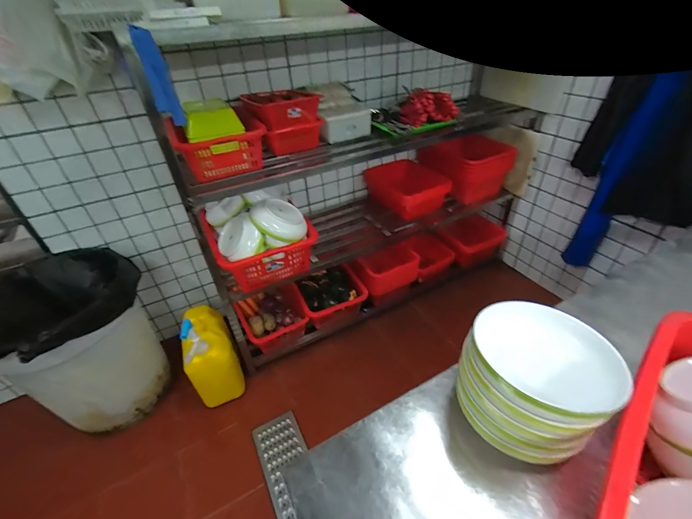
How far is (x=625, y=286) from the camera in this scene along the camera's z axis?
1.276 metres

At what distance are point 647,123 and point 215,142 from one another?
1744 mm

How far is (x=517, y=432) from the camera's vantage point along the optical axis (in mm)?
578

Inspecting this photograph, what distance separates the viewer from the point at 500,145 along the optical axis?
72.04 inches

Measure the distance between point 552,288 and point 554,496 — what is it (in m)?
1.797

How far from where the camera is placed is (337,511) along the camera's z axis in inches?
23.33

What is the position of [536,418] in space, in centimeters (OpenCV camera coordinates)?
(32.2, 26.9, 55.2)

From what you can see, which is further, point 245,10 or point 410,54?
point 410,54

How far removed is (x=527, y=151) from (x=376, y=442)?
5.723 ft

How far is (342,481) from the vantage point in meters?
0.622

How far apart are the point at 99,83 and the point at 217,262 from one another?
74.8 centimetres

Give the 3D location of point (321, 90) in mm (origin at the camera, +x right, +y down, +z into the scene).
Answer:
(-111, -759, 1467)

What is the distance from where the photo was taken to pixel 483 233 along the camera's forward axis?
2.126m

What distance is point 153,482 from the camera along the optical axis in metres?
1.345

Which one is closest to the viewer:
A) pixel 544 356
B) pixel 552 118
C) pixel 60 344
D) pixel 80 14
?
pixel 544 356

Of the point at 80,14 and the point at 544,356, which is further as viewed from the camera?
the point at 80,14

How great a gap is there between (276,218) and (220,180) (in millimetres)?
257

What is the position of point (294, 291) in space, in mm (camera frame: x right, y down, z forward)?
(-262, 163, 1656)

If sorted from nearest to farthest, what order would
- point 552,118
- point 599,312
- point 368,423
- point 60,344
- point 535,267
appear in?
point 368,423, point 60,344, point 599,312, point 552,118, point 535,267

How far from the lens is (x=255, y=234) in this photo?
1.300m

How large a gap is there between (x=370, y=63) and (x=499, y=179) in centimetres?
96.5

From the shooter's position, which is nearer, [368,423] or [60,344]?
[368,423]

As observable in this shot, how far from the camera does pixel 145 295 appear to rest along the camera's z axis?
1.622 metres
